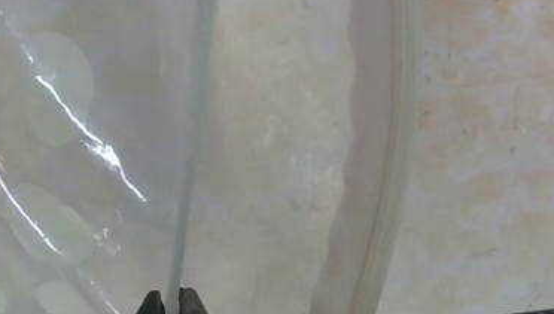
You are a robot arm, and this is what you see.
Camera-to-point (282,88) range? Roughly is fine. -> 293 millimeters.
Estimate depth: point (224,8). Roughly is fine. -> 284 millimeters.
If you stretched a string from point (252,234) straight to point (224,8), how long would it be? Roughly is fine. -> 100 millimeters.
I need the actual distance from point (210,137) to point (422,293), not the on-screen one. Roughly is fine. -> 127 millimeters.
